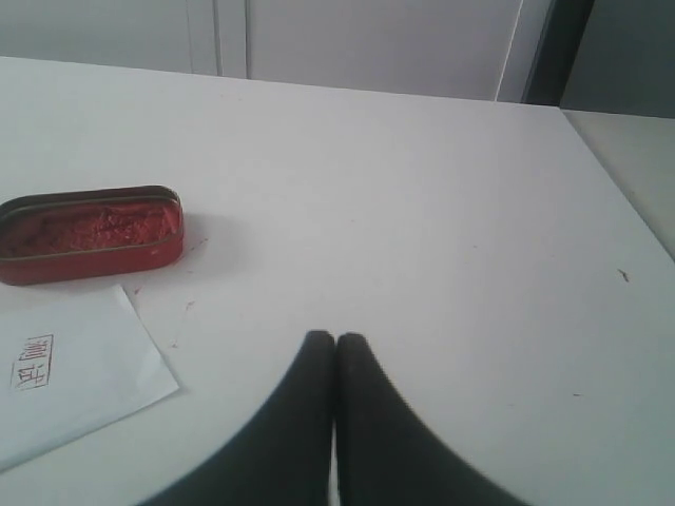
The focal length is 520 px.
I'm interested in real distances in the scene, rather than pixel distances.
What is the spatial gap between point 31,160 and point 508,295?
1.508 feet

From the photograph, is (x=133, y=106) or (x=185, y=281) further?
(x=133, y=106)

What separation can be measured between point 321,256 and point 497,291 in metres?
0.139

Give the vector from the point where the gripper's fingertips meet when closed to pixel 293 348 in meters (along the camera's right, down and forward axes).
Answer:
(-0.027, 0.046, 0.221)

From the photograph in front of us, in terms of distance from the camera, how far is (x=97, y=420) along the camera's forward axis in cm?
29.2

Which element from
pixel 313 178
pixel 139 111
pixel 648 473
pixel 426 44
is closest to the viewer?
pixel 648 473

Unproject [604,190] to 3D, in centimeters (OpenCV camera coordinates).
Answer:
(27.1, -4.0, 52.8)

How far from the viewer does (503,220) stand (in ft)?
1.556

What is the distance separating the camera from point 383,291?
391 mm

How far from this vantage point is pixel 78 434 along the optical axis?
11.20 inches

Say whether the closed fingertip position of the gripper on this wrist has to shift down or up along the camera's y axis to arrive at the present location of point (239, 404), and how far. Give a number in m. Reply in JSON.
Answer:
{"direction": "down", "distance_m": 0.070}

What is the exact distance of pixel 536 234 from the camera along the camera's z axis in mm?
460

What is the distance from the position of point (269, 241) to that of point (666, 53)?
0.702 meters

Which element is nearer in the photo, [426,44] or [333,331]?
[333,331]

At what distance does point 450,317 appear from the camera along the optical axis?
0.372m

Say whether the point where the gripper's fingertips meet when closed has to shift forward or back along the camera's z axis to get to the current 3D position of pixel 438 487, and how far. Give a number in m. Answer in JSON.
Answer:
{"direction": "back", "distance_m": 0.062}

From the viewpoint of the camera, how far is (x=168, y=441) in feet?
0.931

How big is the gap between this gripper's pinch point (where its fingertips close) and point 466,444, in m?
0.207

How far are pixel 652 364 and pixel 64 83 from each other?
2.297 feet

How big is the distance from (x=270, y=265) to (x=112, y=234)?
124 mm

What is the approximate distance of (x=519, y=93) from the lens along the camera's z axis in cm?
85.6

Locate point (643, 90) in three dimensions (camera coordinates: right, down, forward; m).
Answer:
(0.478, -0.217, 0.814)

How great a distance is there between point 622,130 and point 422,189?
0.318 meters

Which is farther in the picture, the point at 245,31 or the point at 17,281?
the point at 245,31

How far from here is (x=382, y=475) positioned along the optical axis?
0.204 ft

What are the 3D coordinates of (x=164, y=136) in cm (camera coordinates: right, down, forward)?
(-18.7, -10.2, 57.0)

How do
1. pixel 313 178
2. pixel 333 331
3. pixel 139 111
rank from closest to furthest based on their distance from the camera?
1. pixel 333 331
2. pixel 313 178
3. pixel 139 111
